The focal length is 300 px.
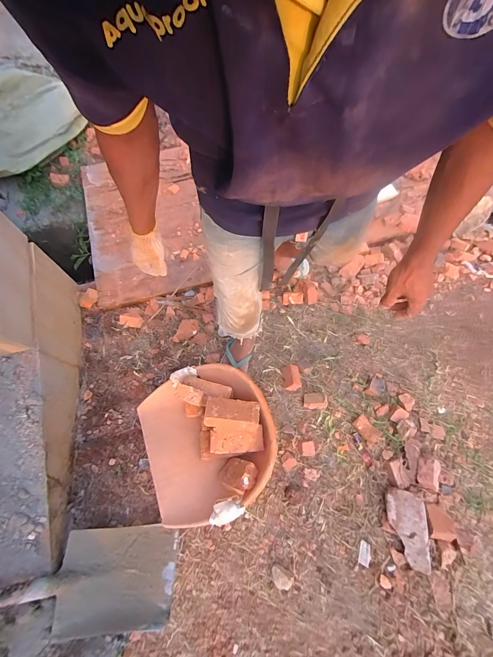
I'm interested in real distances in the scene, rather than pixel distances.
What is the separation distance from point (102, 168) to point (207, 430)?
4.444ft

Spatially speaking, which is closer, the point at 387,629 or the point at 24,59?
the point at 387,629

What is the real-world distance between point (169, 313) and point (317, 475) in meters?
0.816

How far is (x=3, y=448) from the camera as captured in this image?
0.769 metres

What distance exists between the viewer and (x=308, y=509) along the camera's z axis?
0.858 m

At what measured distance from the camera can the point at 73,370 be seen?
3.466ft

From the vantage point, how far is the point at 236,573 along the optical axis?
0.791 meters

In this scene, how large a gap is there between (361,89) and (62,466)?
103.7 cm

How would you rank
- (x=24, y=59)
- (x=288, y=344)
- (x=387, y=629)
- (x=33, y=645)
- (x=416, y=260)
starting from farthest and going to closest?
(x=24, y=59), (x=288, y=344), (x=387, y=629), (x=33, y=645), (x=416, y=260)

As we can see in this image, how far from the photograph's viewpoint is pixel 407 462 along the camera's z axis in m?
0.886

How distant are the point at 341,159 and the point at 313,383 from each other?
86.6 centimetres

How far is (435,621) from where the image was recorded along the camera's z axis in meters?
0.743

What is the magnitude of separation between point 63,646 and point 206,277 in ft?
3.704

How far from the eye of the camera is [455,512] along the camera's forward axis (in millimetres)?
840

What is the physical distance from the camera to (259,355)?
1.142 metres

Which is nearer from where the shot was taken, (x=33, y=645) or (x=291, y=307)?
(x=33, y=645)

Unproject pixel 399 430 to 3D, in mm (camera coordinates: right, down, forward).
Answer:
(474, 317, 931)

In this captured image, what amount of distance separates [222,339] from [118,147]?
838 mm

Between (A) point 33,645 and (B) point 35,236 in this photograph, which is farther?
(B) point 35,236

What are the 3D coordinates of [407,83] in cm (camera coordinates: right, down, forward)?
(10.4, -15.8, 19.5)

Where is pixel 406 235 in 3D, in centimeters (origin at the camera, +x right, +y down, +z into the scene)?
(72.8, -42.4, 137.1)

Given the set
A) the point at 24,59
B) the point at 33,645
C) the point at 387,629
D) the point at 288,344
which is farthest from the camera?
the point at 24,59

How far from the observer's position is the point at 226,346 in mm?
1151
